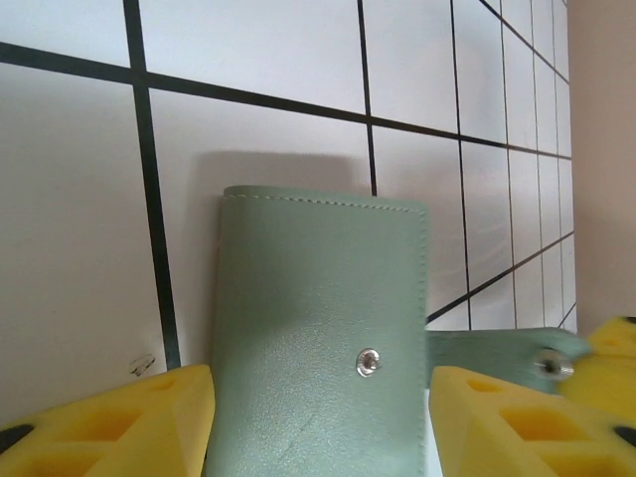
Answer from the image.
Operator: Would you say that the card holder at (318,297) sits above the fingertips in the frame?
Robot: yes
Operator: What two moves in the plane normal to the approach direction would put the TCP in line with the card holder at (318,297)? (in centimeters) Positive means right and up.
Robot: (-0.1, 0.6)
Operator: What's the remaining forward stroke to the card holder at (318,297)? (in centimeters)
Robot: 2.7
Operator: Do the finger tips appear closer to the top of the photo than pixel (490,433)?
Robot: yes
